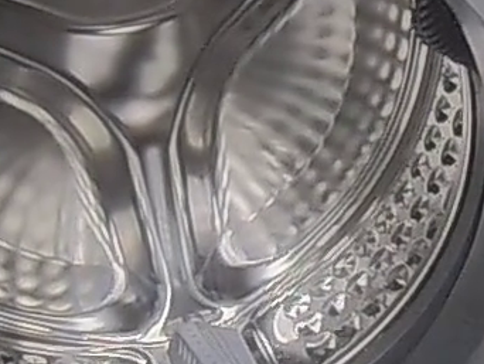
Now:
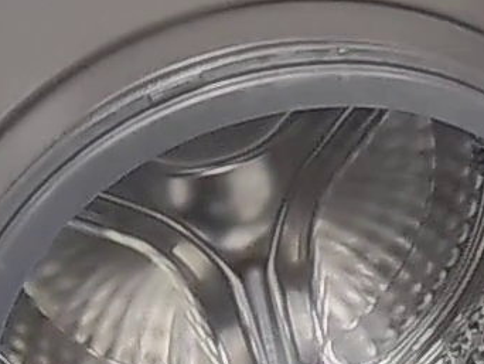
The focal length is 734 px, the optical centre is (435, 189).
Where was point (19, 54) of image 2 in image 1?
out of view
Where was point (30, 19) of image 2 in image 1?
out of view
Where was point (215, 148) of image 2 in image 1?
[124, 6]
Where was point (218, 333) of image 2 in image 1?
[111, 215]
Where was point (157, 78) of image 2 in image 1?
out of view
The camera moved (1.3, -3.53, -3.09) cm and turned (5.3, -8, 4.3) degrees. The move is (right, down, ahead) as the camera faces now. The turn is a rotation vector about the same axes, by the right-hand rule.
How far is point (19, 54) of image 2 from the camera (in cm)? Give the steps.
Match in image 1: out of view, so can't triangulate
Estimated depth ≈ 22.6 cm
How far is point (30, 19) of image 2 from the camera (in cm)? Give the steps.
Match in image 1: out of view, so can't triangulate
Estimated depth ≈ 22.3 cm
